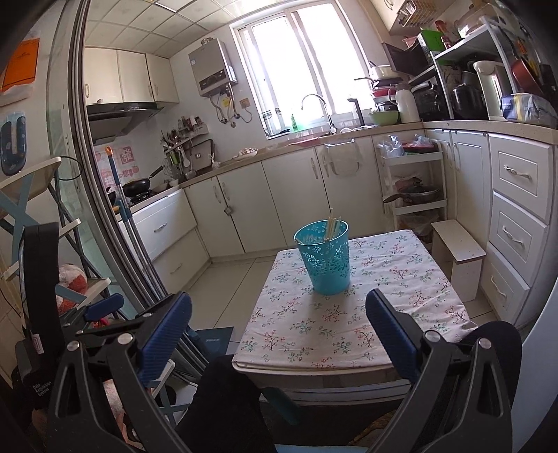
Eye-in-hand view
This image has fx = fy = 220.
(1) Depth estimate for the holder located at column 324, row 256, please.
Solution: 0.46 m
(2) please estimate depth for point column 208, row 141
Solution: 1.88 m
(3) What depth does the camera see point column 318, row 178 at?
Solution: 1.32 m
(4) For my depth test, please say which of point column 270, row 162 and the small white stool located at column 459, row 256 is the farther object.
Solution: point column 270, row 162
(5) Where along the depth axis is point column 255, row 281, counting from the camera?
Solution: 1.44 m
